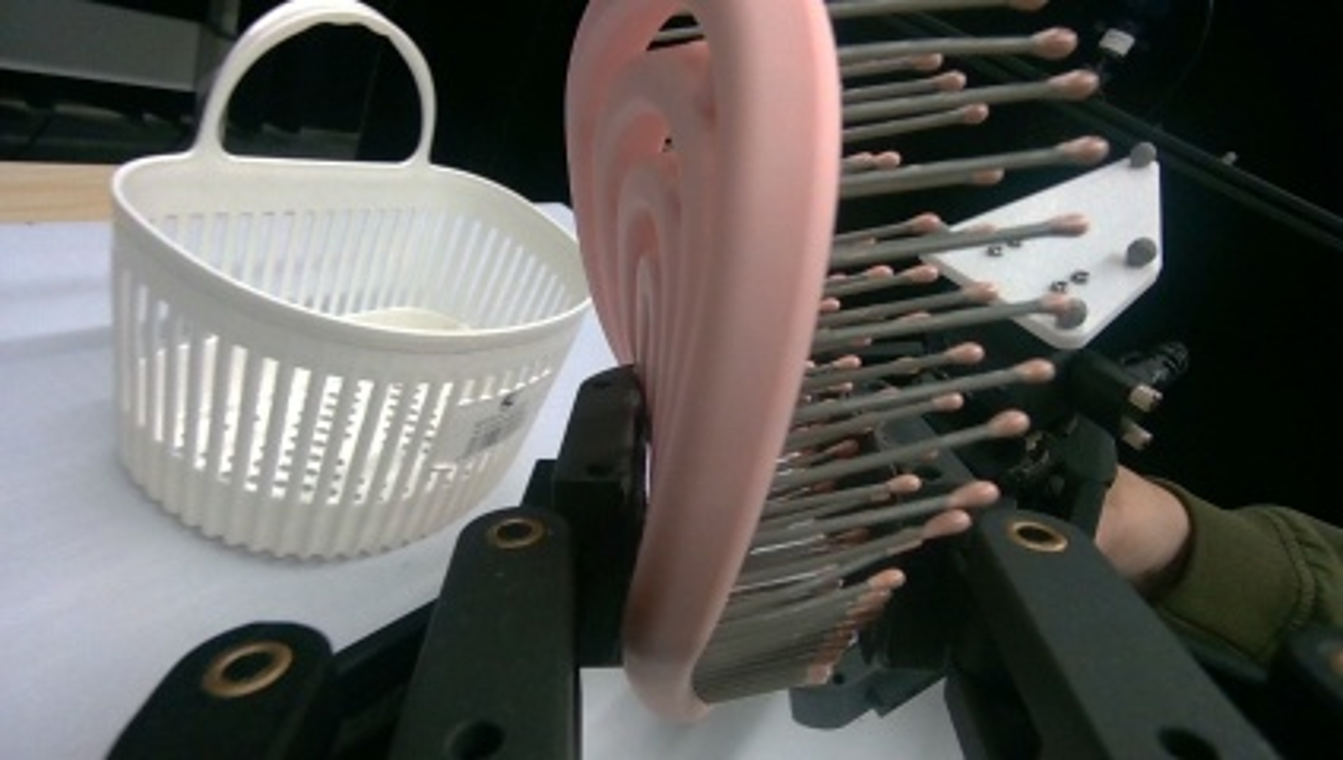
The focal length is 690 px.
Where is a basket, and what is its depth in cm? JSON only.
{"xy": [353, 292], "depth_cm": 29.9}
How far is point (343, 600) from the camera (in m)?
0.229
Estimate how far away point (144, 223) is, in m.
0.176
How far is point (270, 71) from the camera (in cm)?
187.3
